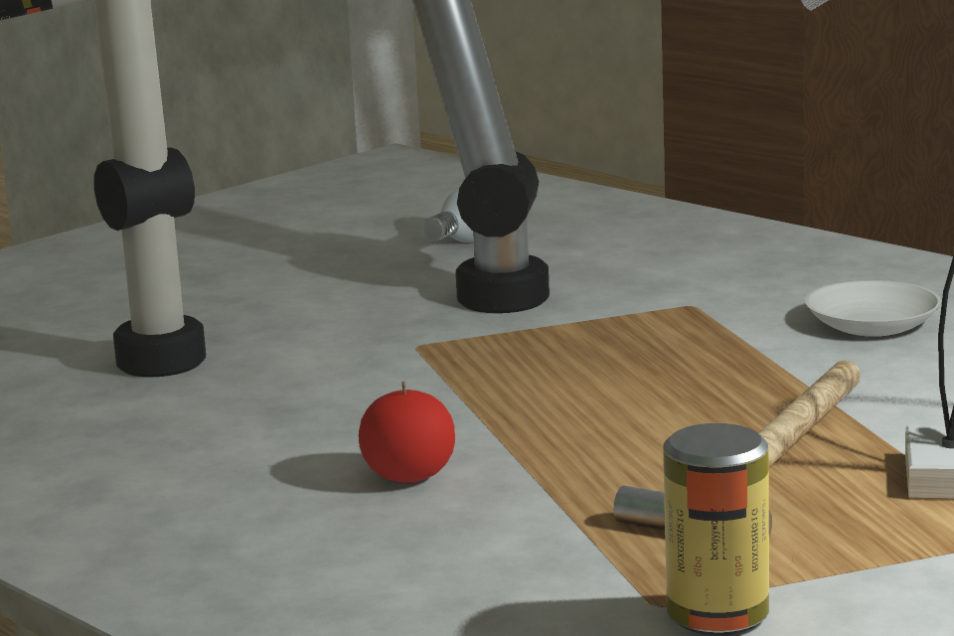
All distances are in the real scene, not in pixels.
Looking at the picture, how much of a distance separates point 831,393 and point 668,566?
387 millimetres

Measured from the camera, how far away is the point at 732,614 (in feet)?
4.441

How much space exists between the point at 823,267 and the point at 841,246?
73 millimetres

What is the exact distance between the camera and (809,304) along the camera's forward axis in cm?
191.0

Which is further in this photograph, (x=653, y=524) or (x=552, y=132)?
(x=552, y=132)

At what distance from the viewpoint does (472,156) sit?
6.494ft

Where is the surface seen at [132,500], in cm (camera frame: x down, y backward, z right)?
(13.8, -162.0, -26.0)

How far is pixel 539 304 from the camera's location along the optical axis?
2.019 metres

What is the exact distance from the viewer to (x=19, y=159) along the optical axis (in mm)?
3327

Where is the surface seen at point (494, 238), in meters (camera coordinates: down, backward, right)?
(-0.074, -2.000, 0.016)

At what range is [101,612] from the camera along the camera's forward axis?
4.716 ft

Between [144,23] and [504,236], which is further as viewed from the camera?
[504,236]

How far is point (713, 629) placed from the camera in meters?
1.357

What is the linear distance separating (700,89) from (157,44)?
0.924 m

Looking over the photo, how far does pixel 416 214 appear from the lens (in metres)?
2.353

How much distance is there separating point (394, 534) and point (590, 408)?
27.9 cm

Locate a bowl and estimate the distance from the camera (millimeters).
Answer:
(873, 306), 1954 millimeters

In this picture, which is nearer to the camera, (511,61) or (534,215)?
(534,215)
